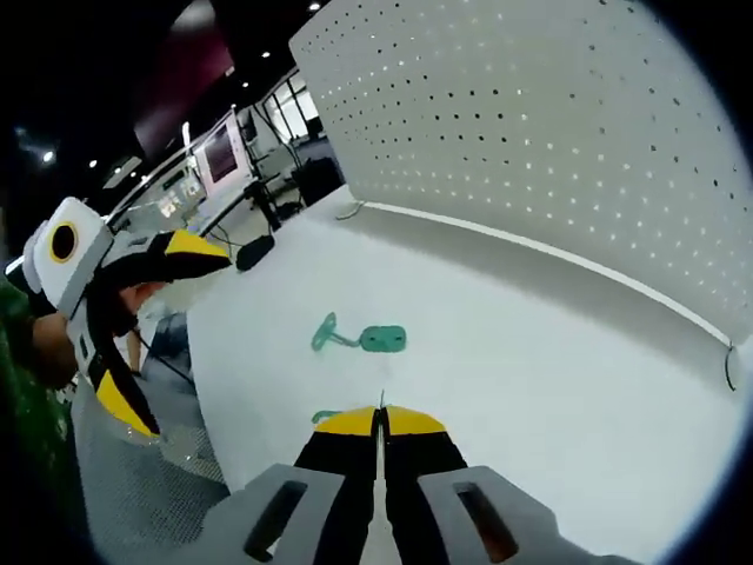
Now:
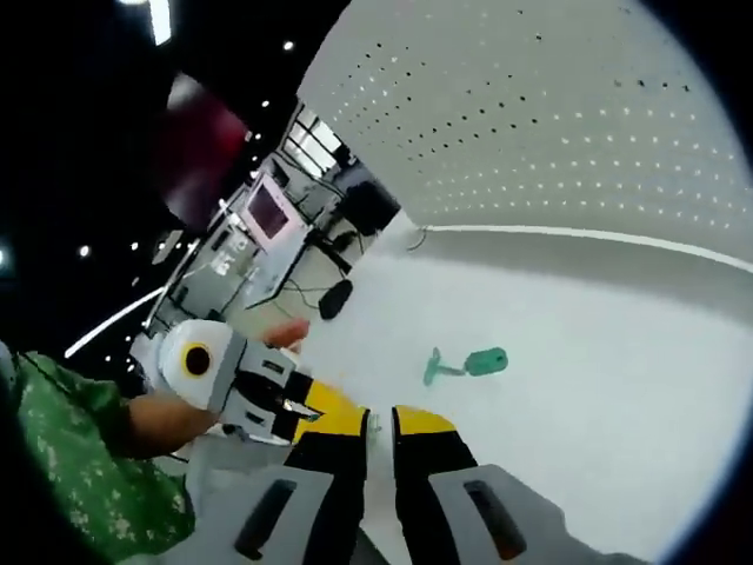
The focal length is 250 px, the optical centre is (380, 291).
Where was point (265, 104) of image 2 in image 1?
[265, 55]
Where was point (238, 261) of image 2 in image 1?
[185, 206]
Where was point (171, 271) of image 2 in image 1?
[118, 200]
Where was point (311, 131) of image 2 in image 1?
[296, 96]
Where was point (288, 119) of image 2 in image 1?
[279, 78]
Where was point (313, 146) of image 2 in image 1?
[292, 111]
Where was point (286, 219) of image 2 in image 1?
[235, 166]
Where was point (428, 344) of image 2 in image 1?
[326, 308]
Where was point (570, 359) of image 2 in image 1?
[474, 356]
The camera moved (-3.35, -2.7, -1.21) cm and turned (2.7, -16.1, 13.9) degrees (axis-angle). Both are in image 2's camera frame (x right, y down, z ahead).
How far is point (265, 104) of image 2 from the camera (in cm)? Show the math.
In image 1: (265, 55)
Lens distortion: too large to triangulate
Depth by eye ≈ 328.2 cm
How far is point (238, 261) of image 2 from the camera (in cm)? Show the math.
In image 1: (185, 206)
Lens distortion: too large to triangulate
Depth by eye ≈ 492.4 cm
